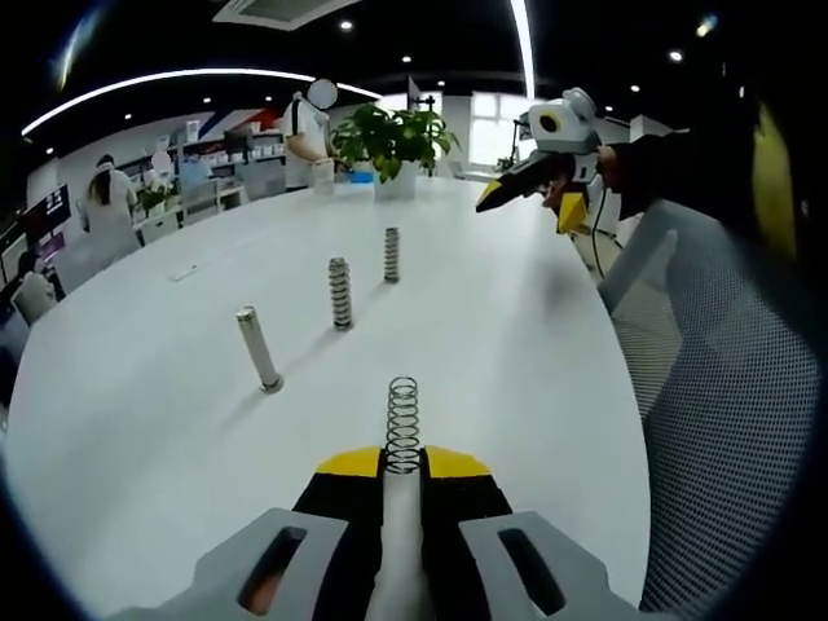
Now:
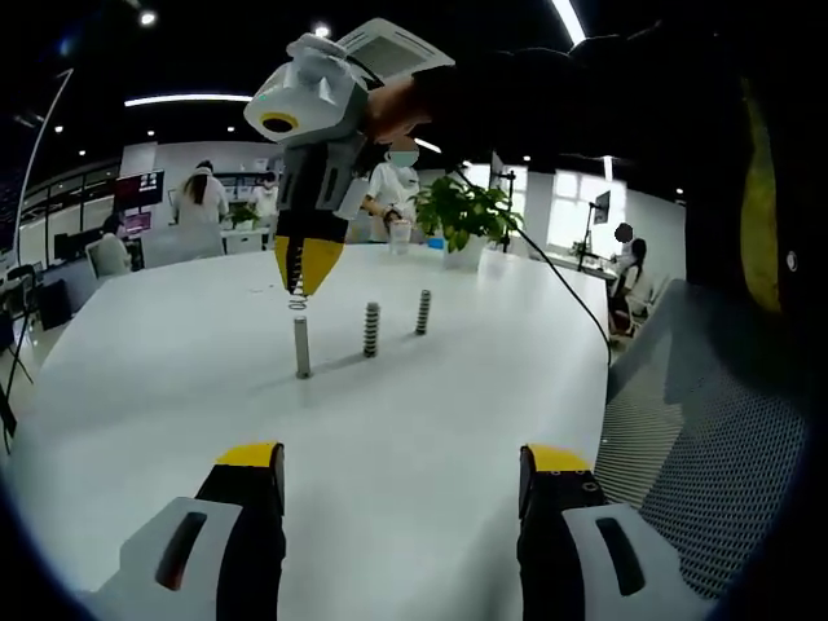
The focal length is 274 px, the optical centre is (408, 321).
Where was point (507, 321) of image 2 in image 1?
[474, 249]
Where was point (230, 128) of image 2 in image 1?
[128, 116]
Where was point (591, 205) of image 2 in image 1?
[516, 122]
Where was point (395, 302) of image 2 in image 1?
[340, 248]
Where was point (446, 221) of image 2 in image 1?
[376, 151]
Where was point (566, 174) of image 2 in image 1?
[483, 95]
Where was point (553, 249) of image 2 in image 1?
[475, 167]
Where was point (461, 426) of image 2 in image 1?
[497, 398]
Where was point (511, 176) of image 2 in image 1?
[430, 101]
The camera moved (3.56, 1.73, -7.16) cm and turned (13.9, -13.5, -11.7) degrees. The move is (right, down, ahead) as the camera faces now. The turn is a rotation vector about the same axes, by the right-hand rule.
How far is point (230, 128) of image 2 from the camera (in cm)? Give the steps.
Match in image 1: (128, 116)
Lens distortion: too large to triangulate
Depth ≈ 328.4 cm
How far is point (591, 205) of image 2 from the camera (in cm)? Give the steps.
Match in image 1: (516, 122)
Lens distortion: too large to triangulate
Depth ≈ 225.3 cm
